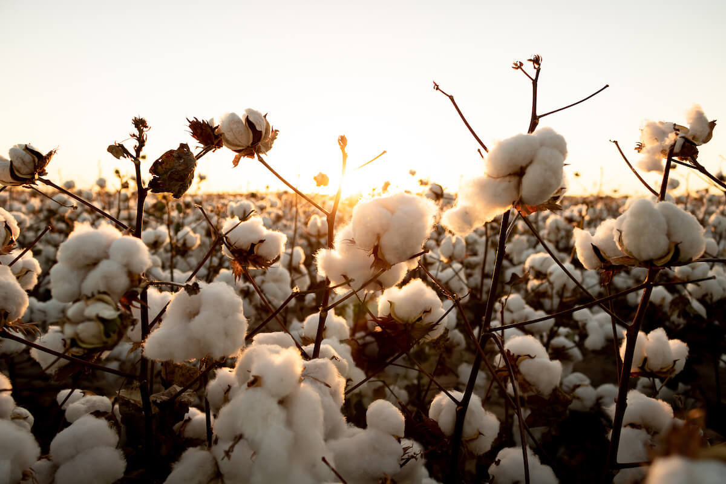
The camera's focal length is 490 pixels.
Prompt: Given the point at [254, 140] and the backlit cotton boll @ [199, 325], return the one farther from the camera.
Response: The point at [254, 140].

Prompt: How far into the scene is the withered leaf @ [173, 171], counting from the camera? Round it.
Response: 48 centimetres.

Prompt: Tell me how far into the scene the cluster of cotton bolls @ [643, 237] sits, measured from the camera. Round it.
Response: 42 centimetres.

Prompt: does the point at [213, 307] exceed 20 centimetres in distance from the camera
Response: Yes.

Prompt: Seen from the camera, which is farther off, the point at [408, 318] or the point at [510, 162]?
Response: The point at [408, 318].

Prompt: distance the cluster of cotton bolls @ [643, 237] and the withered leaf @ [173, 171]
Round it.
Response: 44 centimetres.

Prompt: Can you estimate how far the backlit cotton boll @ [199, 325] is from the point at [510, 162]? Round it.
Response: 29 centimetres.

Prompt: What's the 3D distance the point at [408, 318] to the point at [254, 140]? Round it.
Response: 27 centimetres.

